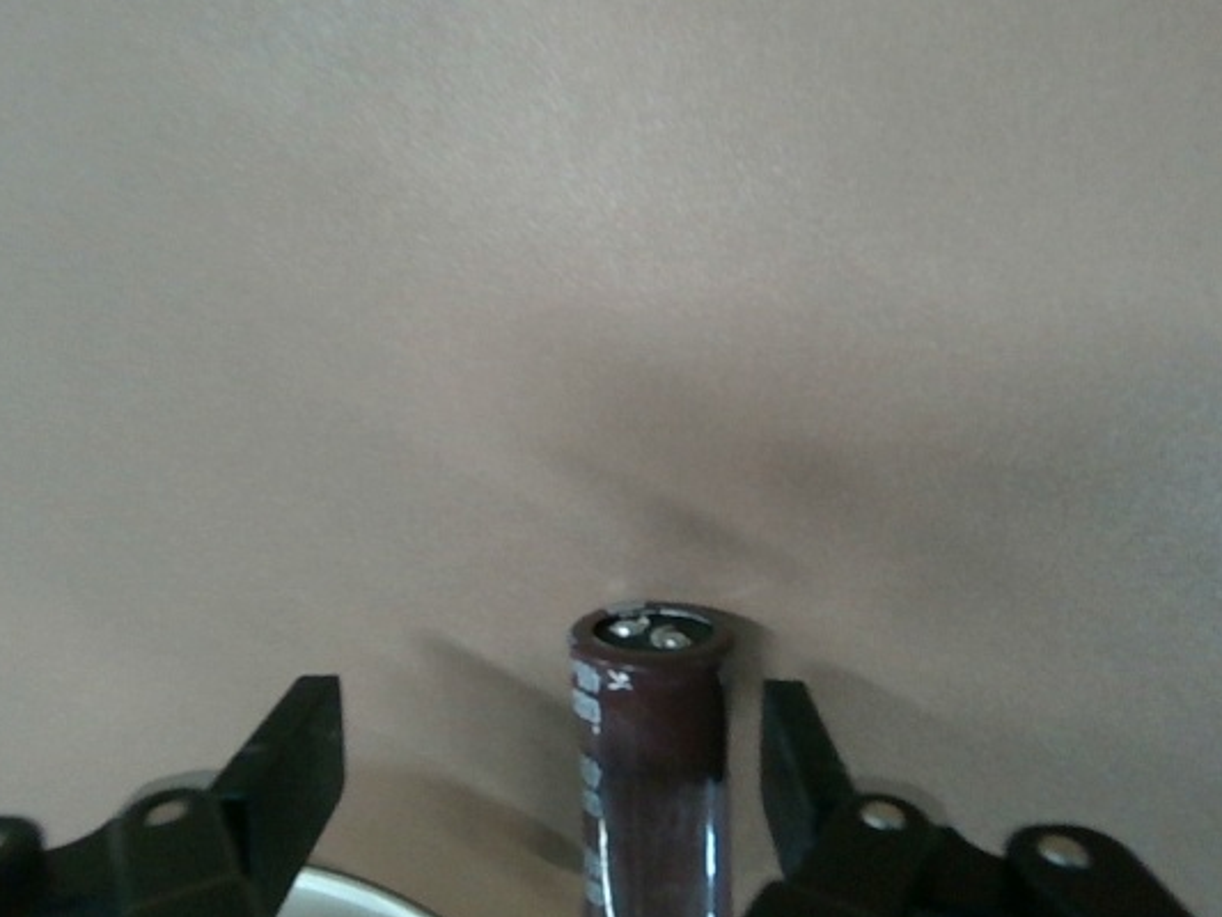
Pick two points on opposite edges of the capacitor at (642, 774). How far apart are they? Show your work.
Real size: about 2.5 cm
Opposite edges: (581, 774), (725, 774)
Size in the image = 725 - 581 = 144 px
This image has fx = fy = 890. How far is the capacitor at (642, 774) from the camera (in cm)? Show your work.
Distance from the camera = focal length * real size / size in the image = 890 * 2.5 / 144 = 15.5 cm
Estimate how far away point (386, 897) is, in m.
0.188
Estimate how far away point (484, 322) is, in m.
0.170
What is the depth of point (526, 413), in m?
0.171
